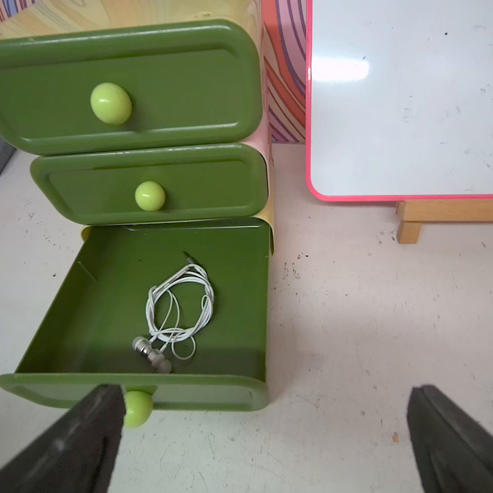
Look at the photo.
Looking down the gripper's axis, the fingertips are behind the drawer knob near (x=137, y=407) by 8.0 cm.
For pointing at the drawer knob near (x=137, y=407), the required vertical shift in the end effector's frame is down.
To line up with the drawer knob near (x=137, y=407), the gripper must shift left.
